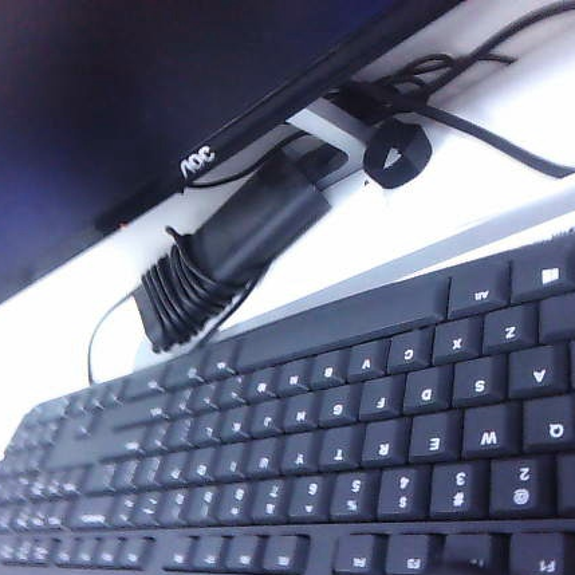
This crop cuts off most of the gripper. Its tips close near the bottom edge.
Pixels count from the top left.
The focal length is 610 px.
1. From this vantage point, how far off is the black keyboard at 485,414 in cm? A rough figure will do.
19 centimetres
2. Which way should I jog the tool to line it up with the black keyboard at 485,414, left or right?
right
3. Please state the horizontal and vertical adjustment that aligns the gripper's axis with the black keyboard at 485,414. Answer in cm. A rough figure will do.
right 7 centimetres, down 4 centimetres
